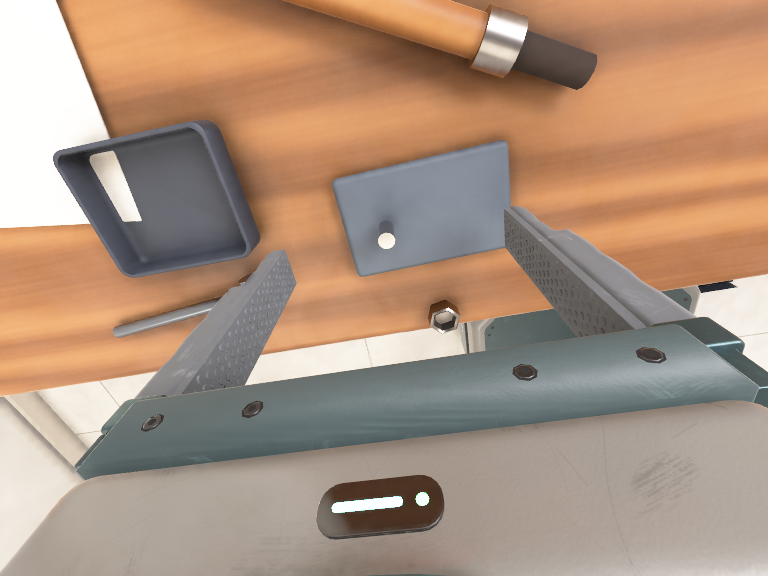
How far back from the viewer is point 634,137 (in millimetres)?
211

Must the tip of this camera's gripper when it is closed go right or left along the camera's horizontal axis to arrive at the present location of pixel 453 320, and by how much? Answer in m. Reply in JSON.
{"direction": "right", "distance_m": 0.047}

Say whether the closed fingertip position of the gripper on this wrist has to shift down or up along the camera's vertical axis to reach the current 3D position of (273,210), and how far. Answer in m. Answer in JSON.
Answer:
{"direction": "up", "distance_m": 0.028}

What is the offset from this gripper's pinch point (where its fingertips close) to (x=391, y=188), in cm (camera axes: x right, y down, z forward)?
(-0.1, -3.8, 0.9)

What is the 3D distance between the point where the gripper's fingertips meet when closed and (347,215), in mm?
41

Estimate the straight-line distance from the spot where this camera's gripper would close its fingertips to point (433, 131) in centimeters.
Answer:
7.4

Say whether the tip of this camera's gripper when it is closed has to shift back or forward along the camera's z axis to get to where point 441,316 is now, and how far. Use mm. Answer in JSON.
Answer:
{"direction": "forward", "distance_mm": 61}

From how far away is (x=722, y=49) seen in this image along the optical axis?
0.190 m

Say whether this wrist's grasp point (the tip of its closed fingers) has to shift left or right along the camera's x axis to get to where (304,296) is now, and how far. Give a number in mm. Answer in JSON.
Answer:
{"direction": "left", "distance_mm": 66}

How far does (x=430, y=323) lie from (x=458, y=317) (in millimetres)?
21

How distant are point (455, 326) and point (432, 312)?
0.070 feet

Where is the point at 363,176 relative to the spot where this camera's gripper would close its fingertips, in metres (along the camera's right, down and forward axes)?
(-0.019, -0.045, 0.006)

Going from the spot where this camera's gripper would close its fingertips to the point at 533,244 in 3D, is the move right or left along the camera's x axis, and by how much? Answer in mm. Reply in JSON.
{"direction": "right", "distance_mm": 61}

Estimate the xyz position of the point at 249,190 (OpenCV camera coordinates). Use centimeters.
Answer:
(-8.7, -6.3, 22.3)

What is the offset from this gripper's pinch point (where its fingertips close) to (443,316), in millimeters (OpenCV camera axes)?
(40, 46, 61)

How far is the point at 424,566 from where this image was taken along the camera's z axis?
4.4cm

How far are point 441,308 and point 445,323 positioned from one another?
0.063ft

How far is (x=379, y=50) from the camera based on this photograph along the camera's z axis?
188 mm

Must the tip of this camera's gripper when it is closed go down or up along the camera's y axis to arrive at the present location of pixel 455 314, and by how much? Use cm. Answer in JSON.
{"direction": "down", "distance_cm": 4.3}

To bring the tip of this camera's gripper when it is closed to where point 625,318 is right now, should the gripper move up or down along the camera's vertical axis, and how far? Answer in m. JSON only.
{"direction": "down", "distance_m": 0.032}
